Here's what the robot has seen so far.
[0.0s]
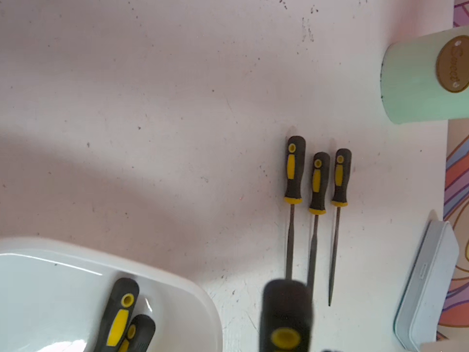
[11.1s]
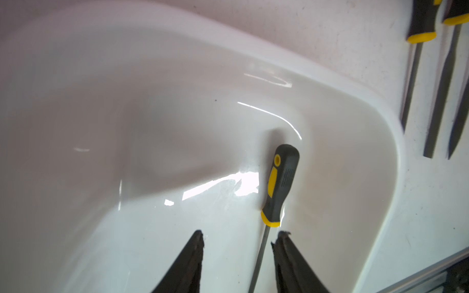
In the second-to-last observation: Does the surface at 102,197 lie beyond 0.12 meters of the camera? Yes
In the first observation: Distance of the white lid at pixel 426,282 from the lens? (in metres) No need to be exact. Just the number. 0.51
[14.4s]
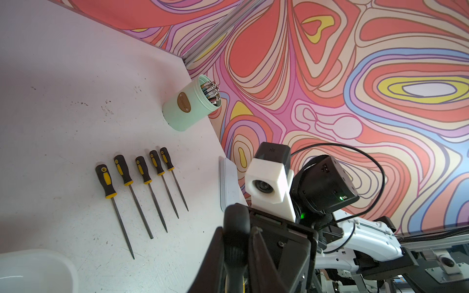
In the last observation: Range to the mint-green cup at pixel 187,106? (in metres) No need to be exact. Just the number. 0.47
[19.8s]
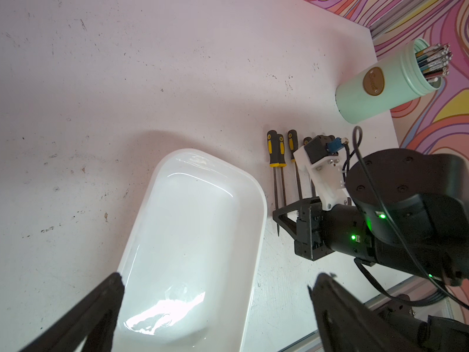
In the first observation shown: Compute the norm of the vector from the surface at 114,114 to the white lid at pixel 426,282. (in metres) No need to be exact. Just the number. 0.51
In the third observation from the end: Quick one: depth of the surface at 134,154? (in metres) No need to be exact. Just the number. 0.11
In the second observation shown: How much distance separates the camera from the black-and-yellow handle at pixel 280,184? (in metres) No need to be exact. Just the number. 0.12
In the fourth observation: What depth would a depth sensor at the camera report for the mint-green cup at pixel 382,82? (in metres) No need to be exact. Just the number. 0.44
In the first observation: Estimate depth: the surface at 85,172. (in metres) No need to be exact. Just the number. 0.20
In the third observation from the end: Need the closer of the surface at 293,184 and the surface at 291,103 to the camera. surface at 291,103
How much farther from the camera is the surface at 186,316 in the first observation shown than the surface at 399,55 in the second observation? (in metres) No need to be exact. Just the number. 0.07
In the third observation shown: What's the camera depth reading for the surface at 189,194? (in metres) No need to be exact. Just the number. 0.48
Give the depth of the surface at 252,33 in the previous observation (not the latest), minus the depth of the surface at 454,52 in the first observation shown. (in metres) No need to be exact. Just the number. 0.31
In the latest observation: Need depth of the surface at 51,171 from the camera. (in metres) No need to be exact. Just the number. 0.22
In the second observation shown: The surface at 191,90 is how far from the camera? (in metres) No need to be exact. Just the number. 0.11
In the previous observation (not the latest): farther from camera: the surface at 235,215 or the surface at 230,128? surface at 230,128
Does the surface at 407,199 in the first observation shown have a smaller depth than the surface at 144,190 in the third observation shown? No
